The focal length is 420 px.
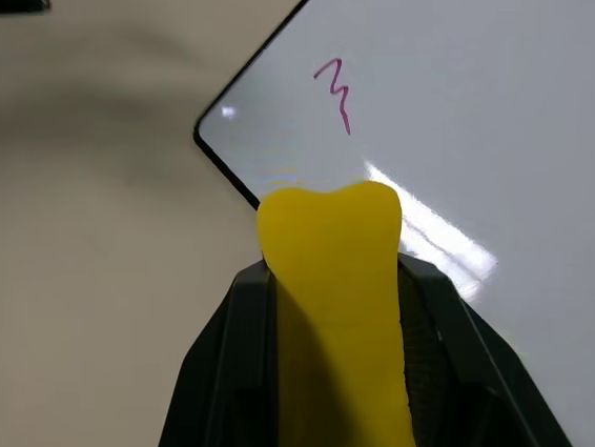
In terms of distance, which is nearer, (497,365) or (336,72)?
(497,365)

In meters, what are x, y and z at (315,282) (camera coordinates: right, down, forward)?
(0.004, 0.012, 0.087)

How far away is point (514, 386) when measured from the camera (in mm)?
61

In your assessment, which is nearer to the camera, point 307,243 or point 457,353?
point 457,353

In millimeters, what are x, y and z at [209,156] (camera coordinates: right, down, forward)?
(-50, -38, 236)

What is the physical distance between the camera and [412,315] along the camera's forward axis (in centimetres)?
8.1

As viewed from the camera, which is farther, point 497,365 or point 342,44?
point 342,44

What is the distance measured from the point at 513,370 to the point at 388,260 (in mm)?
33

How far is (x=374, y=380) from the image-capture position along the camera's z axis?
8.1cm

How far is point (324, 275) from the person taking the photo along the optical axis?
87 mm

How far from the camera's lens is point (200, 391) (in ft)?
0.202

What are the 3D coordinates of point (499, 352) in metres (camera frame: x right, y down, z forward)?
(0.032, 0.021, 0.066)

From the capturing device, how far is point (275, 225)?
91mm

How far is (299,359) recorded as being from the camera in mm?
84

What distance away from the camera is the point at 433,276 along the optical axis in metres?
0.085

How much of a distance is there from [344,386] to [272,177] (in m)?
0.146

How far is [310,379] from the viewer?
0.270 feet

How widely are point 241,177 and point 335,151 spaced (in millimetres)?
54

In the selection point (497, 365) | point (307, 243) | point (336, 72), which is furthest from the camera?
point (336, 72)

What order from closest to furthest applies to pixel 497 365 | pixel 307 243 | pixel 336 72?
pixel 497 365 < pixel 307 243 < pixel 336 72
